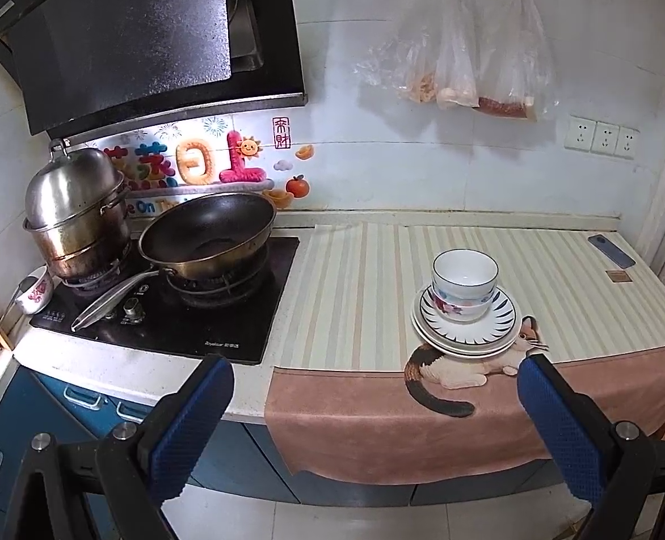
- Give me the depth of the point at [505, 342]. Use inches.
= 21
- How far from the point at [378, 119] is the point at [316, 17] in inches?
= 11
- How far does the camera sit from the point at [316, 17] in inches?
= 24
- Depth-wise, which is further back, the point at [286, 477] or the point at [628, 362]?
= point at [286, 477]
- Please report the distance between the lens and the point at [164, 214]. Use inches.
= 30
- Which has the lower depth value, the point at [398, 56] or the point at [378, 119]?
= point at [398, 56]
